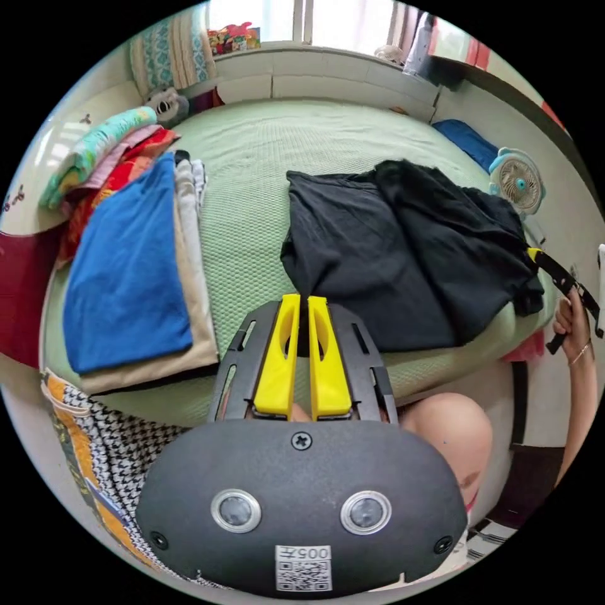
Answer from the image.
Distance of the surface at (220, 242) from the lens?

~24.7 cm

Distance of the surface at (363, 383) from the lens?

~6.9 cm

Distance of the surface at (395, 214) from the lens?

~27.7 cm

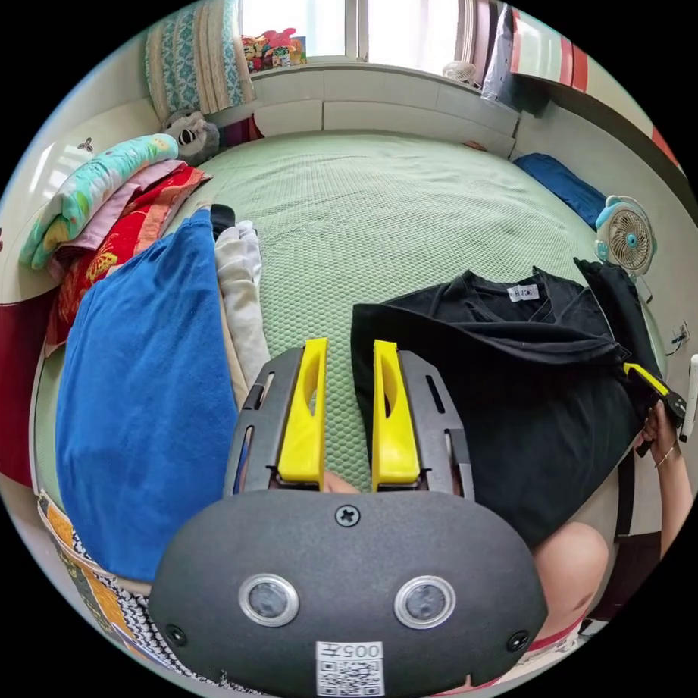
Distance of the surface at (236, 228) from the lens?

~16.2 cm

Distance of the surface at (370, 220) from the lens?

~31.0 cm

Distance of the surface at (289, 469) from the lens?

~6.3 cm

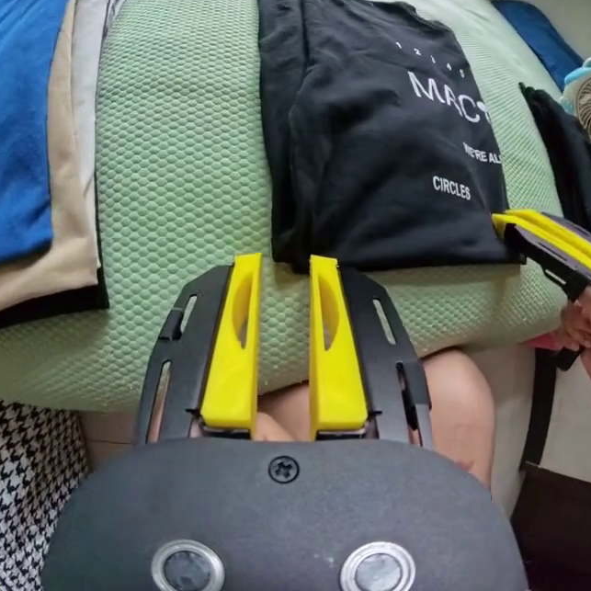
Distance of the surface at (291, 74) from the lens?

~16.5 cm

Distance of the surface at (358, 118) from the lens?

~16.7 cm

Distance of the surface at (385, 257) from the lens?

~18.0 cm

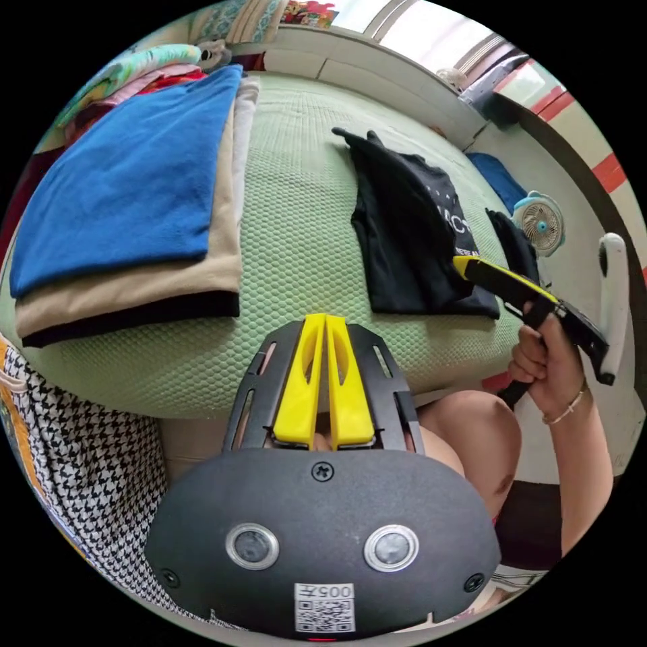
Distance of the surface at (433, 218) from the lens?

~17.9 cm

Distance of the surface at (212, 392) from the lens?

~14.3 cm

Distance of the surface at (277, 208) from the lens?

~17.5 cm

